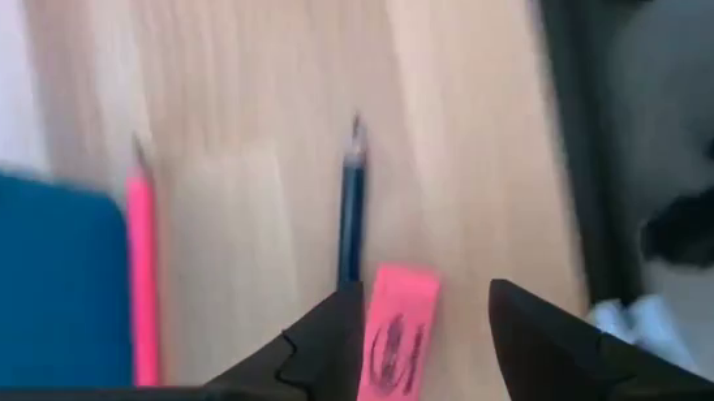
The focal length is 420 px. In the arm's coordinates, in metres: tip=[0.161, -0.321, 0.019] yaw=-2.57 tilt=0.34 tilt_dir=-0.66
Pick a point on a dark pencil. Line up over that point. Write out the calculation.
Dark pencil: pixel (349, 212)
Spot straight below the gripper: (432, 283)
Gap right in the picture ≈ -0.028 m
Gap up in the picture ≈ 0.024 m
Picture right, in the arm's axes = (cos(yaw), sin(yaw)) = (cos(-2.57), sin(-2.57)) = (-0.841, -0.541)
Picture up, in the arm's axes = (-sin(yaw), cos(yaw)) = (0.541, -0.841)
Move = gap right × picture right + gap up × picture up = -0.028 × (-0.841, -0.541) + 0.024 × (0.541, -0.841) = (0.037, -0.005) m
Goal = tip + move = (0.161, -0.321) + (0.037, -0.005) = (0.198, -0.326) m
Distance to move = √(0.037² + (-0.005)²) = 0.037 m
Lined up before moving (within 0.02 m)? 0.037 ≥ 0.02, so no
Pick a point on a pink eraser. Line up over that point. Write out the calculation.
Pink eraser: pixel (398, 344)
Spot straight below the gripper: (432, 283)
Gap right in the picture ≈ -0.012 m
Gap up in the picture ≈ -0.021 m
Picture right, in the arm's axes = (cos(yaw), sin(yaw)) = (cos(-2.57), sin(-2.57)) = (-0.841, -0.541)
Picture up, in the arm's axes = (-sin(yaw), cos(yaw)) = (0.541, -0.841)
Move = gap right × picture right + gap up × picture up = -0.012 × (-0.841, -0.541) + (-0.021) × (0.541, -0.841) = (-0.001, 0.024) m
Goal = tip + move = (0.161, -0.321) + (-0.001, 0.024) = (0.160, -0.297) m
Distance to move = √((-0.001)² + 0.024²) = 0.024 m
Lined up before moving (within 0.02 m)? 0.024 ≥ 0.02, so no
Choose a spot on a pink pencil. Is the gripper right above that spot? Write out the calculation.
Pink pencil: pixel (140, 289)
Spot straight below the gripper: (432, 283)
Gap right in the picture ≈ -0.107 m
Gap up in the picture ≈ -0.004 m
Picture right, in the arm's axes = (cos(yaw), sin(yaw)) = (cos(-2.57), sin(-2.57)) = (-0.841, -0.541)
Picture up, in the arm's axes = (-sin(yaw), cos(yaw)) = (0.541, -0.841)
Move = gap right × picture right + gap up × picture up = -0.107 × (-0.841, -0.541) + (-0.004) × (0.541, -0.841) = (0.088, 0.061) m
Goal = tip + move = (0.161, -0.321) + (0.088, 0.061) = (0.249, -0.260) m
Distance to move = √(0.088² + 0.061²) = 0.107 m
Lined up (within 0.02 m)? 0.107 ≥ 0.02, so no
